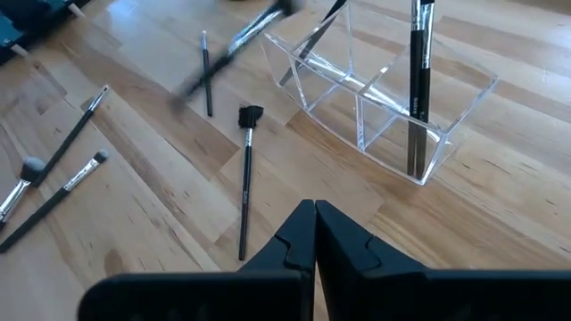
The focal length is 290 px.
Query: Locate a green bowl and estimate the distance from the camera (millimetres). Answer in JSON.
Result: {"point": null, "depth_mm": null}
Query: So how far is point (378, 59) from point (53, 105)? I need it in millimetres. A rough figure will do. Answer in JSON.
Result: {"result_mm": 419}
